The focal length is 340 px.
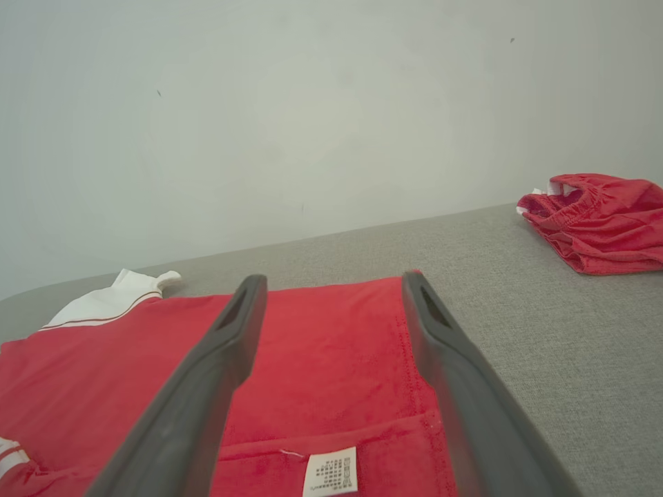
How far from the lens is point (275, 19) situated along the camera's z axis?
54.6 centimetres

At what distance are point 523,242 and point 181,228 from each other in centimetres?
62.2

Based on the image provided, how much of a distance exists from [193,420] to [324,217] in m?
0.611

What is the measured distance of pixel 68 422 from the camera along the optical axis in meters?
0.241

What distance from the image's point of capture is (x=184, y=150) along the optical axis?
0.642m

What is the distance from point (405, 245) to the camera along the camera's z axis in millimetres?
394

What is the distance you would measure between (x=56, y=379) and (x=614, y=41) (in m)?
0.831

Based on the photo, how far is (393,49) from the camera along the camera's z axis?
0.545 m

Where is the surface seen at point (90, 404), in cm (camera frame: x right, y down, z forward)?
(-18.5, 12.0, 25.2)

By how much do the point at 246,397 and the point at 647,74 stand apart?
73.8 centimetres

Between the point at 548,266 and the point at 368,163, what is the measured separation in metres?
0.385

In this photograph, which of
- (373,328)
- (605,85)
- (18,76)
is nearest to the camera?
(373,328)

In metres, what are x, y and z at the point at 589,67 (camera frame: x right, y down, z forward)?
(0.407, -0.288, 0.521)

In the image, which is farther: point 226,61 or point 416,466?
point 226,61

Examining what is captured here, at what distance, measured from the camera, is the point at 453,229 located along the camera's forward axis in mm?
412

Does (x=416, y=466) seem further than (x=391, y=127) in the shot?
No

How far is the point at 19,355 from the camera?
0.339 m

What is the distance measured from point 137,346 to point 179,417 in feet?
0.955

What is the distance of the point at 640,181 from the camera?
0.292m

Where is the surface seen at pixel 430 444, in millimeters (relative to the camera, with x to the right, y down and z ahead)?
(52, 103, 167)

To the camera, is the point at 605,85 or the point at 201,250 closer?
the point at 605,85

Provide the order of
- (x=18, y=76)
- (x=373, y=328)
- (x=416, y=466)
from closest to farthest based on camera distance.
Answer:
(x=416, y=466)
(x=373, y=328)
(x=18, y=76)

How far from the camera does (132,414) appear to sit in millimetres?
235
